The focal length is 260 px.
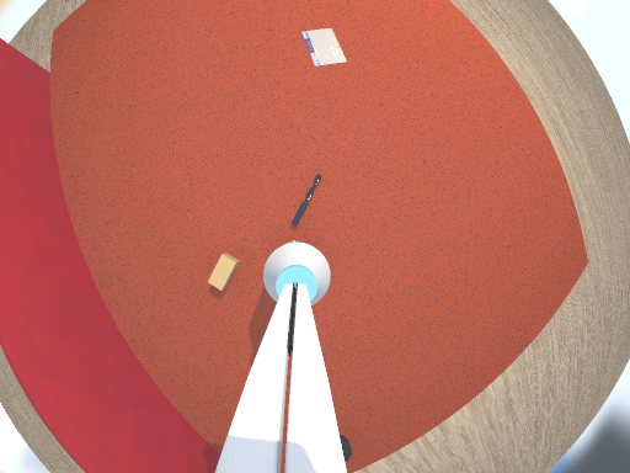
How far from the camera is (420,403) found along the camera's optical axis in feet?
1.168

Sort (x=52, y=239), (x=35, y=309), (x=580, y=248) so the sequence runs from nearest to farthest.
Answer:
(x=35, y=309) → (x=52, y=239) → (x=580, y=248)

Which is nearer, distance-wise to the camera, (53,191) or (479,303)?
(479,303)

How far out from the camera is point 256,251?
0.339m

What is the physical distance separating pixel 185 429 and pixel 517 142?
955mm

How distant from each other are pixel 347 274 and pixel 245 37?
0.426 metres

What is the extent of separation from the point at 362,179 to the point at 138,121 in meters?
0.377

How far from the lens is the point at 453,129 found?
35.9cm

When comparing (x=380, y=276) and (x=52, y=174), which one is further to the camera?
(x=52, y=174)

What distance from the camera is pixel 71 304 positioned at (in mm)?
340

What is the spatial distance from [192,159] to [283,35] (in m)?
0.263

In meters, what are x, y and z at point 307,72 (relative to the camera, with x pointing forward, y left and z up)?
(0.343, 0.012, 0.256)

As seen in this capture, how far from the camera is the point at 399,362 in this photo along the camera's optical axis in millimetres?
352

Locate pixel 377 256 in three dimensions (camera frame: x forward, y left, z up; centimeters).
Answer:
(34.9, -8.7, -2.8)

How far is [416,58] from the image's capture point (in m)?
0.356

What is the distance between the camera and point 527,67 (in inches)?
46.98

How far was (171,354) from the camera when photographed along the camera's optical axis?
32.9 cm
